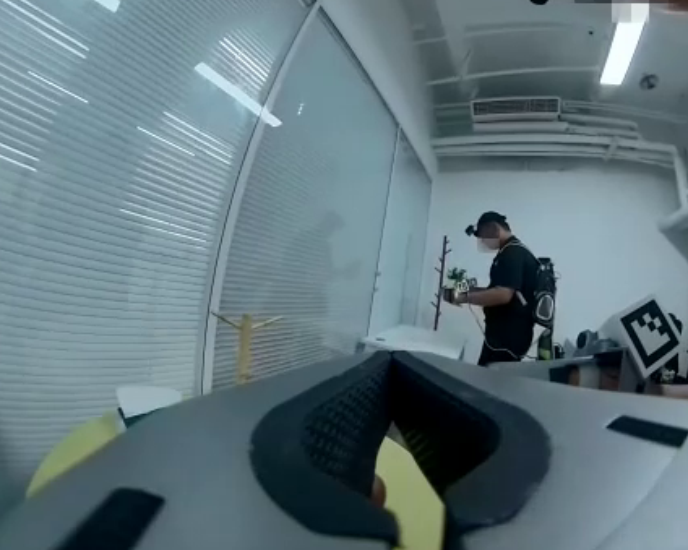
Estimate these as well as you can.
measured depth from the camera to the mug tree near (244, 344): 0.50m
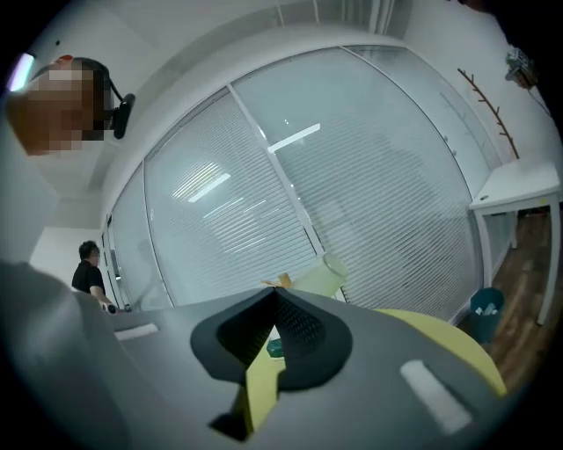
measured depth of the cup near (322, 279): 0.29m
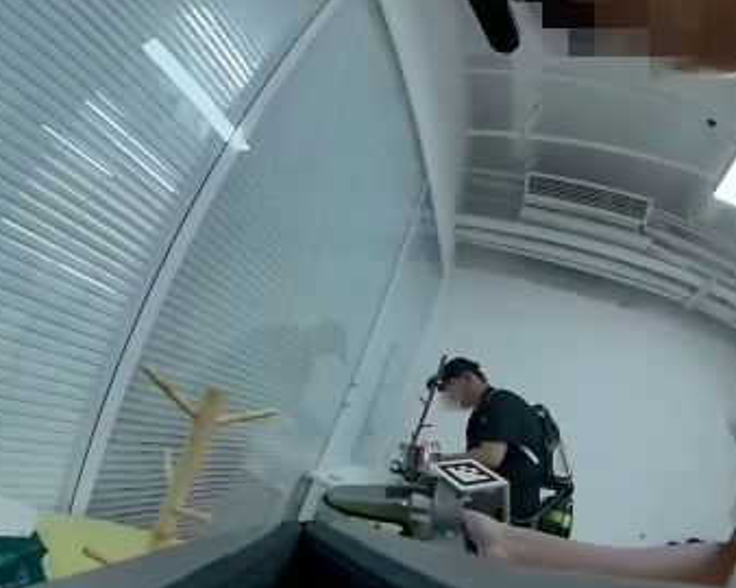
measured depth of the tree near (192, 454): 0.25m
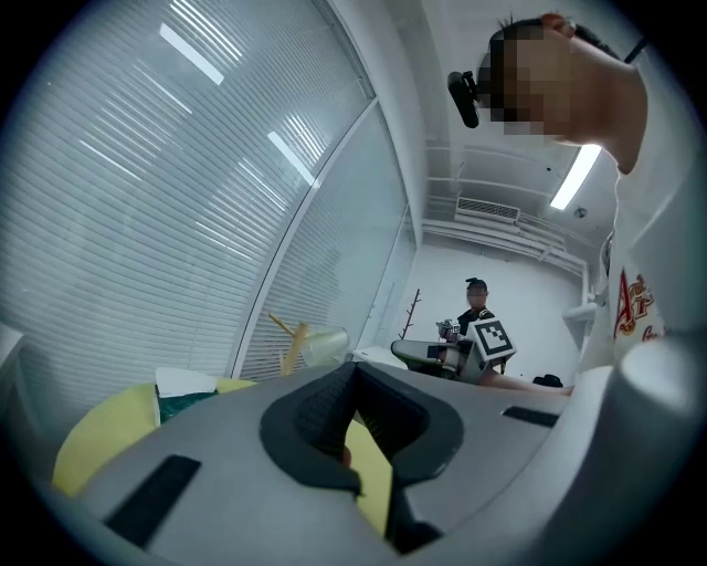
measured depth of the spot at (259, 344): 0.61m
